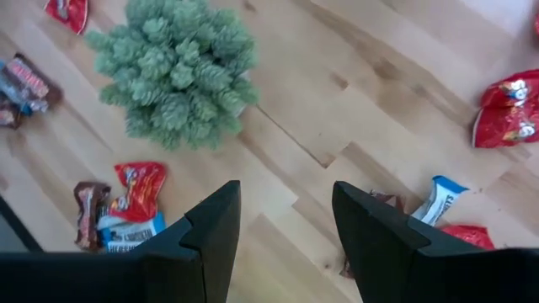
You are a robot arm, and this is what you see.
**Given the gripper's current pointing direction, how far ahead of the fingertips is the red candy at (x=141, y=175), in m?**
~0.213 metres

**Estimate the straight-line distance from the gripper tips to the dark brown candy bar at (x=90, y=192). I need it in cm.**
~34.6 centimetres

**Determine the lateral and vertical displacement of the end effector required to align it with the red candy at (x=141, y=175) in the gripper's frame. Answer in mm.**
left 171 millimetres, down 96 millimetres

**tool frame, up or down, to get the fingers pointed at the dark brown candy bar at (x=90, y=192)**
down

